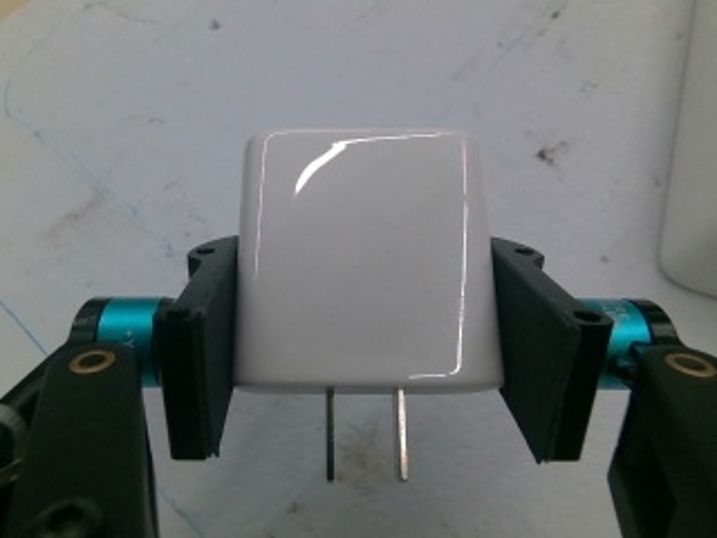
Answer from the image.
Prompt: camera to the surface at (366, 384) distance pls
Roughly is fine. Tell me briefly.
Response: 7cm or so.

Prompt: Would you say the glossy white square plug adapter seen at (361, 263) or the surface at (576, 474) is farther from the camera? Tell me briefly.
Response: The surface at (576, 474) is the farther one.

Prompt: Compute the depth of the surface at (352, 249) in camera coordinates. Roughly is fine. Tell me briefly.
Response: Looks like 8cm.

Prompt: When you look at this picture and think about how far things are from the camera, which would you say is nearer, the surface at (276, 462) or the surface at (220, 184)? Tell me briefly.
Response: The surface at (276, 462) is closer to the camera.

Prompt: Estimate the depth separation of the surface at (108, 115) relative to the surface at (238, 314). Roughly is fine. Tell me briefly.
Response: Close to 12cm.

